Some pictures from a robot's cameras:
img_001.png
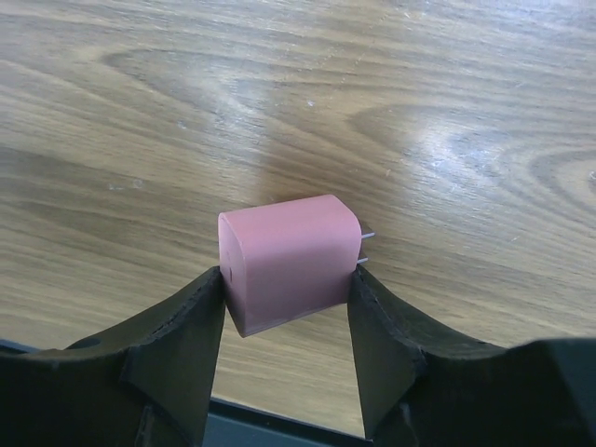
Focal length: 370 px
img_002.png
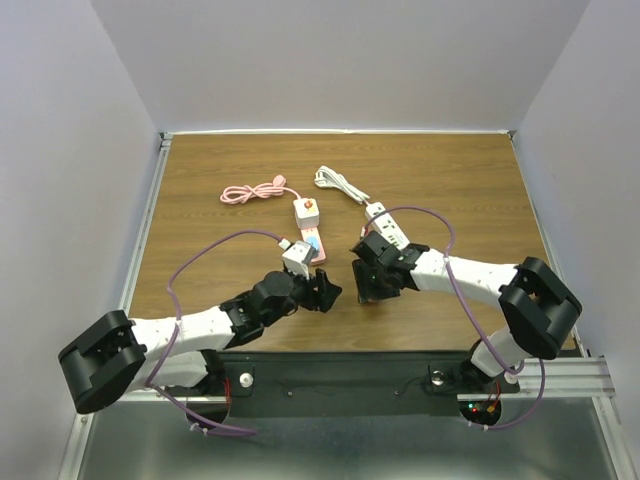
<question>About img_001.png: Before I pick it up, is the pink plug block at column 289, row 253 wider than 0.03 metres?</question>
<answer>yes</answer>
